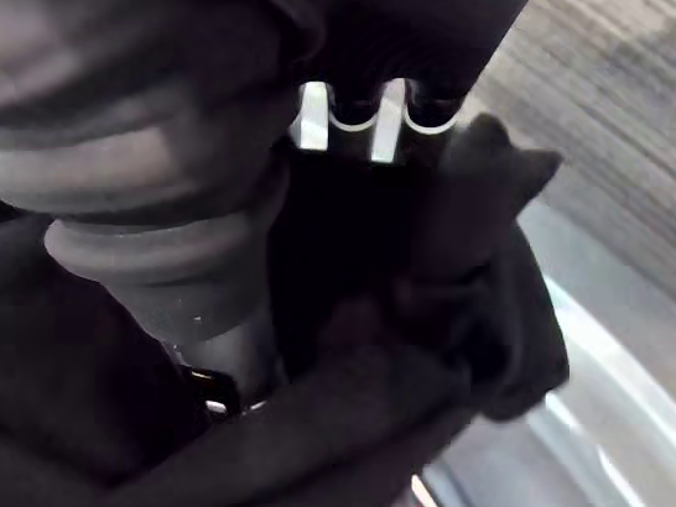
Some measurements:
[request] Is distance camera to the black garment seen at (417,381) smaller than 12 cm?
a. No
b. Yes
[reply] b
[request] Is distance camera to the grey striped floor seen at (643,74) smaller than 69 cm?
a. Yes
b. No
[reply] a
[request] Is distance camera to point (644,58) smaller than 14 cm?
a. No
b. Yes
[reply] a
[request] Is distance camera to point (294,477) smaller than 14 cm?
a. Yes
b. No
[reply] a
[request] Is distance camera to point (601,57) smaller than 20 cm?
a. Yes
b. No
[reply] b
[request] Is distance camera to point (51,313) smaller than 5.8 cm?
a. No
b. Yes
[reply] a
